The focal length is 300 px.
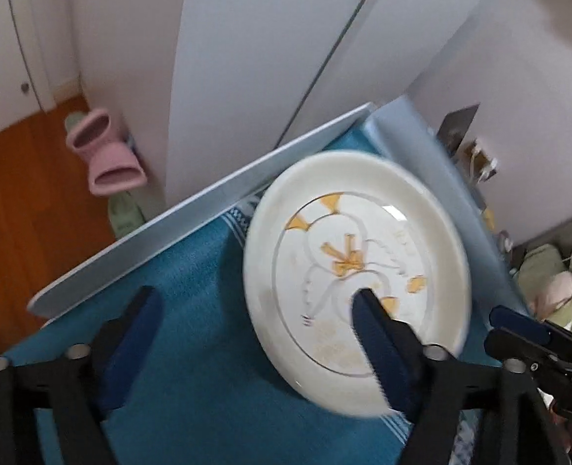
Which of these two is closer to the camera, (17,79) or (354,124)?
(354,124)

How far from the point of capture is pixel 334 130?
23.0cm

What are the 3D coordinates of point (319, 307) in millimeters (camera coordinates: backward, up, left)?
(-186, -47, -21)

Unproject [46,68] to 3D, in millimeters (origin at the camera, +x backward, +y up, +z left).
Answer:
(-683, 572, 811)

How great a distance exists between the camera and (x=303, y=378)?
15.8cm

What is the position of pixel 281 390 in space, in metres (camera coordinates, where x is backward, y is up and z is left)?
(-0.161, -0.093, 0.001)

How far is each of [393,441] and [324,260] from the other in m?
0.15

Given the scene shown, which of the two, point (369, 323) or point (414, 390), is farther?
point (369, 323)

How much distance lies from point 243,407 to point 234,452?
0.097ft

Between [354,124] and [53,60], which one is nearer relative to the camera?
[354,124]

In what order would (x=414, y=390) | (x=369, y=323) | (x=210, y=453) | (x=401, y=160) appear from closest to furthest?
1. (x=414, y=390)
2. (x=369, y=323)
3. (x=210, y=453)
4. (x=401, y=160)

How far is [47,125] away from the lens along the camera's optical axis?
87.0cm

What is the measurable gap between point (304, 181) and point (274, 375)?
12.4cm

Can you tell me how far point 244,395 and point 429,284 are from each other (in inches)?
6.41

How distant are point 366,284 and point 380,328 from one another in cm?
11.4

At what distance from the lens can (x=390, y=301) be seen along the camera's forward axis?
0.677ft

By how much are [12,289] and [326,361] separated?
1.00 m

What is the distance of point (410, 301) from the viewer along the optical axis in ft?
0.70

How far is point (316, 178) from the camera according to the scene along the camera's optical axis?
0.671ft

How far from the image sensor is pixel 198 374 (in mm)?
147

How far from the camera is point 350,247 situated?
0.21m

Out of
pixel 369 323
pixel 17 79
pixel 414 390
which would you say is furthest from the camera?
pixel 17 79

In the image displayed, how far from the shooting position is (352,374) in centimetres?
17.7
